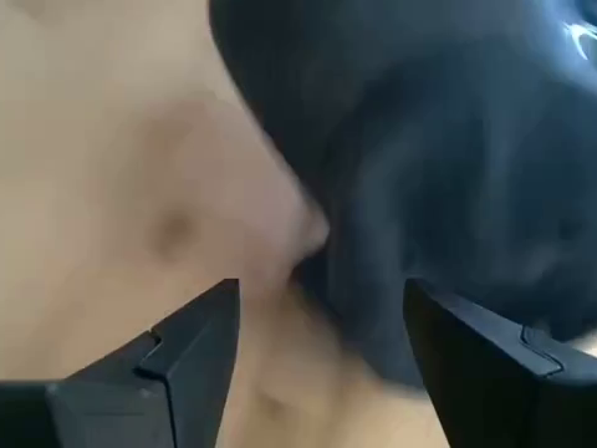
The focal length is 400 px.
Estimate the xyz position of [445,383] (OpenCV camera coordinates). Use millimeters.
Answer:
(31, 34, 85)

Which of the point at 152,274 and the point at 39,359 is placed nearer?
the point at 39,359

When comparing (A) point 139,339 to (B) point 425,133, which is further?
(B) point 425,133

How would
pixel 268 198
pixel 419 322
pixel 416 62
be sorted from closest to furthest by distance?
pixel 419 322 < pixel 416 62 < pixel 268 198

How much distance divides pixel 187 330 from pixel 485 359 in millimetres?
53

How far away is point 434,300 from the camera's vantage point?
90 mm

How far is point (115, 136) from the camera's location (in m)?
0.219

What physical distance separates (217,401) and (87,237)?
14.0 cm

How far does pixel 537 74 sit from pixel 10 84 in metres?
0.239

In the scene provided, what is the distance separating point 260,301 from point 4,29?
0.205 m

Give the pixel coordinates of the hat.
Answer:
(483, 187)

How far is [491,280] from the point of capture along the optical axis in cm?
14.8

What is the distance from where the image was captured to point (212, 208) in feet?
0.741

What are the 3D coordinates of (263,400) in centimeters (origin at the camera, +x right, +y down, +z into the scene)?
(-1.7, 8.5, 19.2)

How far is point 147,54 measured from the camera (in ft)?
0.831

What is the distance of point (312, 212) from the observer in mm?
256

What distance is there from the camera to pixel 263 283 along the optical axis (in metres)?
0.219

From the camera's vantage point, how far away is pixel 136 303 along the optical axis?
18.6 centimetres
